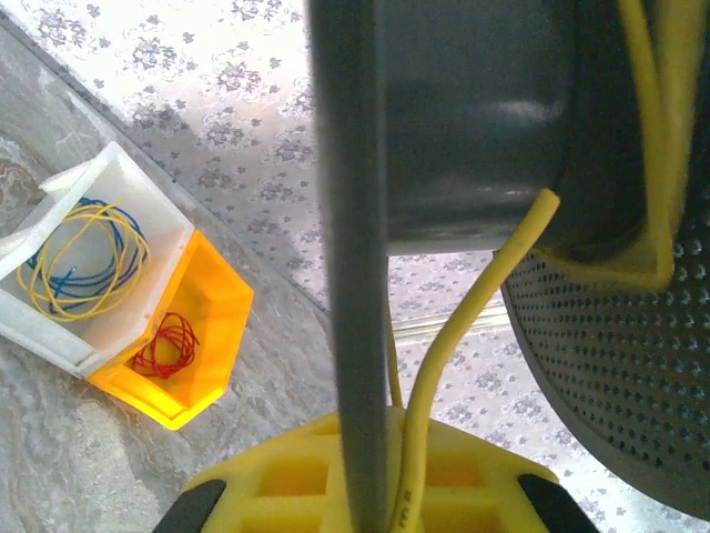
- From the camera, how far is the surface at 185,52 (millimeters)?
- The depth is 450 millimeters.
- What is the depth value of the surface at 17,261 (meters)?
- Around 0.317 meters.
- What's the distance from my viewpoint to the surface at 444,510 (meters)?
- I'd estimate 0.058 meters.
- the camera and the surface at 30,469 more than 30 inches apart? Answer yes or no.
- no
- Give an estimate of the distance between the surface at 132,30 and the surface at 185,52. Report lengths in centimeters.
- approx 5.2 centimeters
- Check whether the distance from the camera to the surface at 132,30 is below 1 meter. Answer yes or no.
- yes
